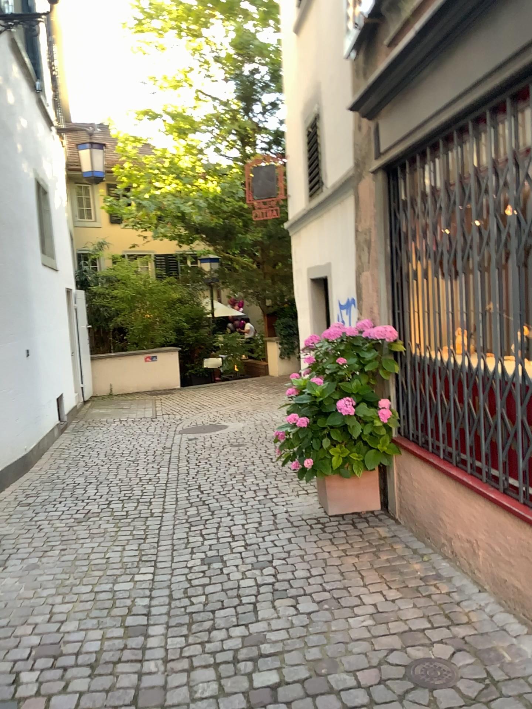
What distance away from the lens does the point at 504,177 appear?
8.04 feet

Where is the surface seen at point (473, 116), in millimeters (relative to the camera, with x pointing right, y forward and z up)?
(906, 2553, 999)

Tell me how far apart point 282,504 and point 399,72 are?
2.94 metres

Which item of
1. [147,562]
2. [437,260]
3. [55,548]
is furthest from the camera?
[55,548]

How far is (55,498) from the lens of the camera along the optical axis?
16.0 ft

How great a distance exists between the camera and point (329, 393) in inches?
151

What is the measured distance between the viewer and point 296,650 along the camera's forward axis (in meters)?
2.37

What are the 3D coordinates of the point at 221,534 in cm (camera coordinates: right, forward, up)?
(-28, 381, -122)

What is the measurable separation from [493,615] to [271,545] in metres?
1.40

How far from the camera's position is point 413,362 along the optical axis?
11.6 feet

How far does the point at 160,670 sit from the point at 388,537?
64.0 inches

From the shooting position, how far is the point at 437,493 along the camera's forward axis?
3.22m

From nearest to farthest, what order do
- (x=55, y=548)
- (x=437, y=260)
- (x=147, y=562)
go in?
1. (x=437, y=260)
2. (x=147, y=562)
3. (x=55, y=548)

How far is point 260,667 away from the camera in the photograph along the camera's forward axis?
2.29 meters

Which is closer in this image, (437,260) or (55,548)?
(437,260)

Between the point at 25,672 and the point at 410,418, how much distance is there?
2.39 meters

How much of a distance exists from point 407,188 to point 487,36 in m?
1.15

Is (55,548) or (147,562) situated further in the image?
(55,548)

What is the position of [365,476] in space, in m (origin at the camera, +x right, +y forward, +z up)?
(0.68, 3.94, -0.87)

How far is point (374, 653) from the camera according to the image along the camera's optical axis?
230 centimetres

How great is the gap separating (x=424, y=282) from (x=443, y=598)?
1.63 metres

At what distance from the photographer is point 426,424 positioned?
11.1ft

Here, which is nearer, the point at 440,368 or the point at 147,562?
the point at 440,368
